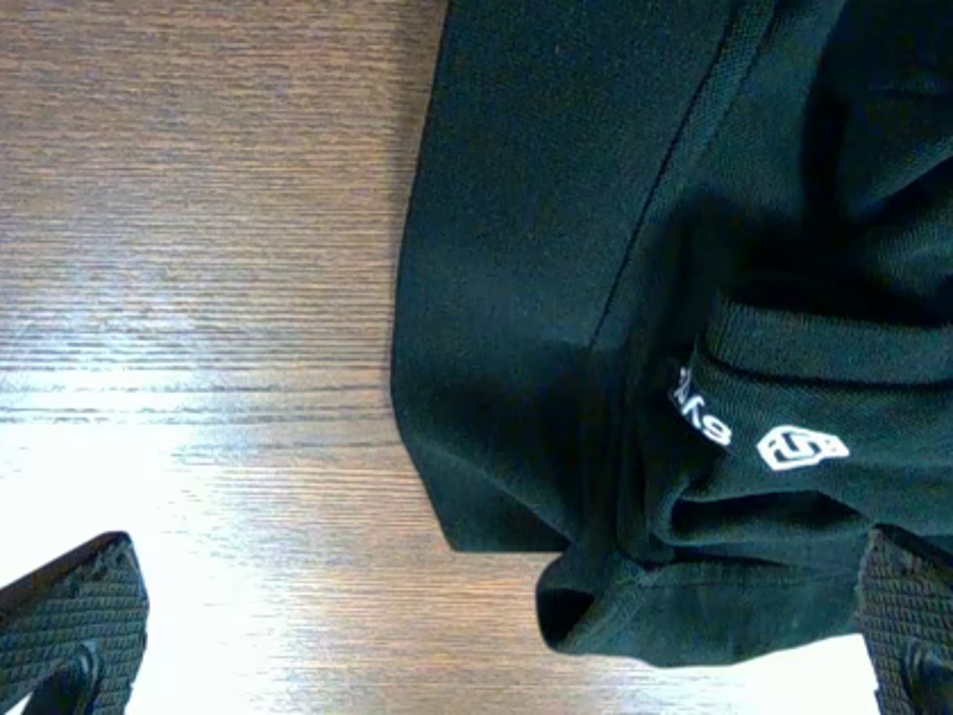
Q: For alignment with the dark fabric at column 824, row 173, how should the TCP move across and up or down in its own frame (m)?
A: Right 0.072 m / up 0.027 m
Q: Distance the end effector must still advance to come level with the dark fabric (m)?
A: Approximately 0.092 m
